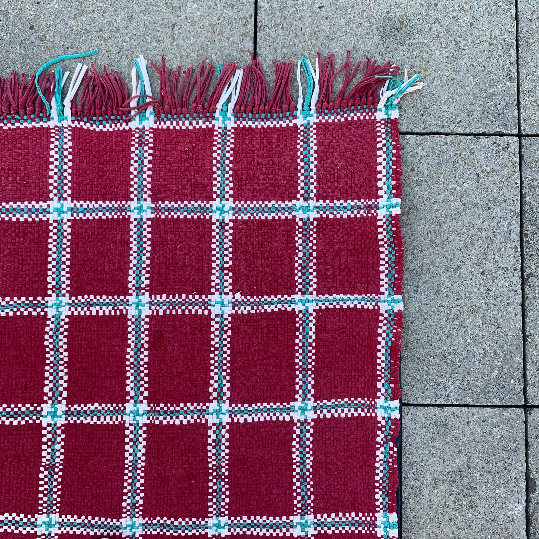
Compute the real length of the gray paving stone at (461, 271). Round it. Reply in plain English.
I'd say 16 in.

